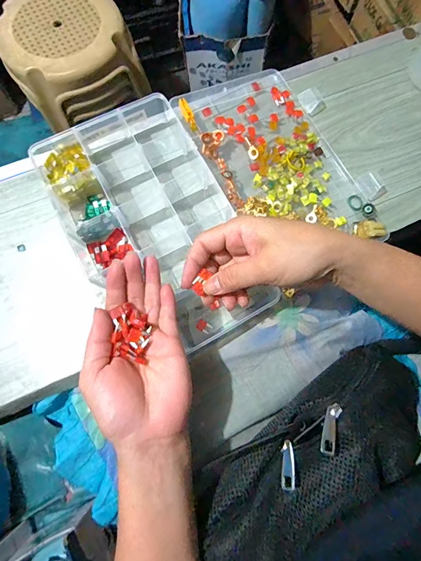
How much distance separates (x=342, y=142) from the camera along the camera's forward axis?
1.354ft

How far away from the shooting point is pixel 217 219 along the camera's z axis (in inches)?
15.44

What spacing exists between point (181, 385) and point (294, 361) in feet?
0.42

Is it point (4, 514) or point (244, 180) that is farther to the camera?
point (4, 514)

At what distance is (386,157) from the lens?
40.5 cm

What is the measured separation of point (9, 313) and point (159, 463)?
23.8 centimetres

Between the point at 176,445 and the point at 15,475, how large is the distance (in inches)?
42.74

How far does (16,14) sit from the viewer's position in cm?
78.2

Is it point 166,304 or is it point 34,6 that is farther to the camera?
point 34,6

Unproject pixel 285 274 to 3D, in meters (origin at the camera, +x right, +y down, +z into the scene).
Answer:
(0.058, -0.005, 0.250)

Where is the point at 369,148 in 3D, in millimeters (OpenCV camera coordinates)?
(210, -175, 409)

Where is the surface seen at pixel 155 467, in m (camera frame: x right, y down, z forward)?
(-0.040, 0.139, 0.266)

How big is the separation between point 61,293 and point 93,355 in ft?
0.47

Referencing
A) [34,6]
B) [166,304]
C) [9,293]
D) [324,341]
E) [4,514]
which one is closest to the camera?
[166,304]

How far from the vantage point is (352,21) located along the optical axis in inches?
31.04

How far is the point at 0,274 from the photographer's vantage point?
390 millimetres

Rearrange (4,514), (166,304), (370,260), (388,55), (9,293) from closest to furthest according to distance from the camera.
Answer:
1. (370,260)
2. (166,304)
3. (9,293)
4. (388,55)
5. (4,514)

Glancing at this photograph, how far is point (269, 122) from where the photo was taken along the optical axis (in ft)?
1.32

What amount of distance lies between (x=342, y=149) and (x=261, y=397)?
32.2 centimetres

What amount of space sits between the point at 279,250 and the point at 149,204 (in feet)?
0.68

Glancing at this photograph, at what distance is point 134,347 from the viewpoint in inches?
11.33

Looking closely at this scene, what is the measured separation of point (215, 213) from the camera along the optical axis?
15.45 inches

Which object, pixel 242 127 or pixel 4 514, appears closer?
pixel 242 127
